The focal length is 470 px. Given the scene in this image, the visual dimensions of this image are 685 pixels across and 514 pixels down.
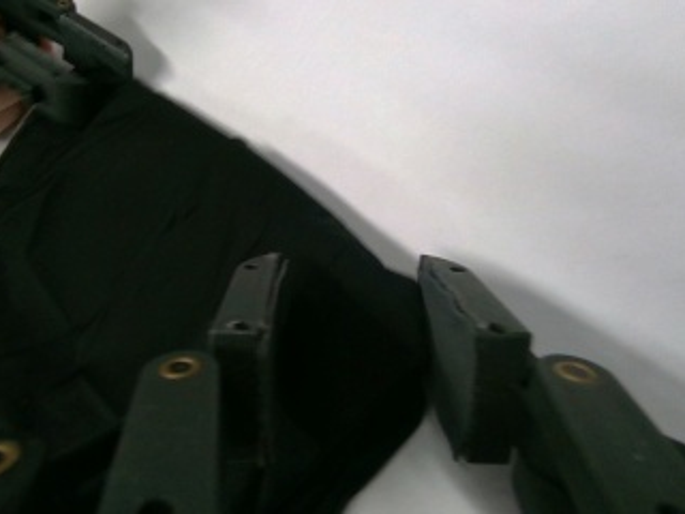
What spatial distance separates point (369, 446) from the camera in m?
0.088

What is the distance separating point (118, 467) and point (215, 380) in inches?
0.67

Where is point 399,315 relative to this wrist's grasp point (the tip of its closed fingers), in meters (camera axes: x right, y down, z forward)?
(0.012, 0.005, -0.019)

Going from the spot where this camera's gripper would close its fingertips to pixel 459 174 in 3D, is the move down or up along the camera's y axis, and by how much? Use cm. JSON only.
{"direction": "up", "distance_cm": 2.8}

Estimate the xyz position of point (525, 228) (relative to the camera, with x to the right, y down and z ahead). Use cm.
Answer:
(4.1, -0.7, 10.9)

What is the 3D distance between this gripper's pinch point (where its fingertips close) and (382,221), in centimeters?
2.4

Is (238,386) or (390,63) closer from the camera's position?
(238,386)

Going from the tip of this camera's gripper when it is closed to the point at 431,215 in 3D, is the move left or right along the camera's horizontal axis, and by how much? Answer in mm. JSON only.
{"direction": "right", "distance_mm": 23}

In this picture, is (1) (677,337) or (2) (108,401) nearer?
(1) (677,337)

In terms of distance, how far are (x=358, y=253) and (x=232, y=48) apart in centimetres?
13.1

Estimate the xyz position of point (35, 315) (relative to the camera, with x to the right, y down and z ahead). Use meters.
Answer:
(-0.116, 0.022, 0.166)

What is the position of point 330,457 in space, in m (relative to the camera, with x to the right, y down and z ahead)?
(-0.002, 0.038, 0.088)

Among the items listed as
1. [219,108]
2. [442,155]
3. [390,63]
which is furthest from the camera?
[219,108]

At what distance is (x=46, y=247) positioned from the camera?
179 mm

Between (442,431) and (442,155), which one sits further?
(442,155)

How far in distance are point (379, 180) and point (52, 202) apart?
0.145 metres

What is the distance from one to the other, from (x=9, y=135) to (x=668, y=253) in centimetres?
32.6

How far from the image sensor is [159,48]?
221 mm

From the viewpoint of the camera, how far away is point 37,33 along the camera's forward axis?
209 millimetres

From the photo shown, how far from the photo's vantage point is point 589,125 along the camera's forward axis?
0.111m

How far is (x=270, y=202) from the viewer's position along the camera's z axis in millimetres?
134

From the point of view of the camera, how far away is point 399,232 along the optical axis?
0.123 m

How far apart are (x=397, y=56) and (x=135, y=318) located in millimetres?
116

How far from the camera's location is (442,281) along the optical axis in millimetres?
85

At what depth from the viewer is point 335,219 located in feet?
0.413

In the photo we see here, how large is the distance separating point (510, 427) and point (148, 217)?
137 mm

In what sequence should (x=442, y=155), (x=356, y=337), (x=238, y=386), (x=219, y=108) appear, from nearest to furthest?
1. (x=238, y=386)
2. (x=356, y=337)
3. (x=442, y=155)
4. (x=219, y=108)
